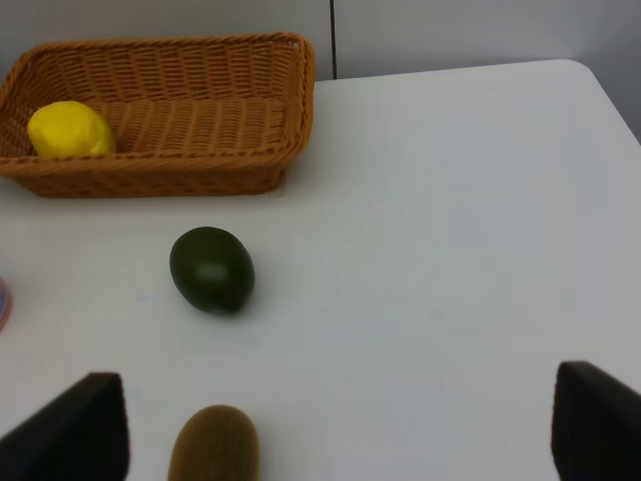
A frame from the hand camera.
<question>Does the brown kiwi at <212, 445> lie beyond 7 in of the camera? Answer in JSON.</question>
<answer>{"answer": true}</answer>
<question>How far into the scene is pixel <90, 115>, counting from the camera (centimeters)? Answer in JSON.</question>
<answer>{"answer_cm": 54.8}</answer>
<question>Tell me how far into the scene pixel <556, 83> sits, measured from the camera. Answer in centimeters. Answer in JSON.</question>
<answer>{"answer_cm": 66.0}</answer>
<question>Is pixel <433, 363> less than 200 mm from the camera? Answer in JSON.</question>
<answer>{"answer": false}</answer>
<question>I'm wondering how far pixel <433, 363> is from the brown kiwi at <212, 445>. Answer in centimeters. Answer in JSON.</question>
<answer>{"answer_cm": 16.5}</answer>
